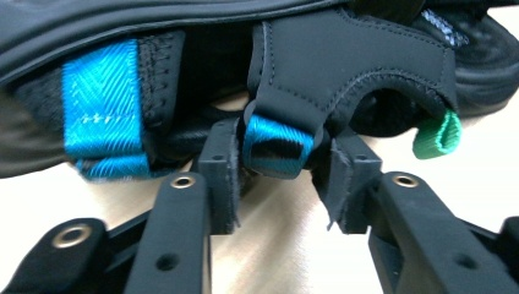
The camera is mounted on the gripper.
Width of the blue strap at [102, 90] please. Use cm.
2.6 cm
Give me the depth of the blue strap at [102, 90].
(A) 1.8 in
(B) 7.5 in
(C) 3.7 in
C
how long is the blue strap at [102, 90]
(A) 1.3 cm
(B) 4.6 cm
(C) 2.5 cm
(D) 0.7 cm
B
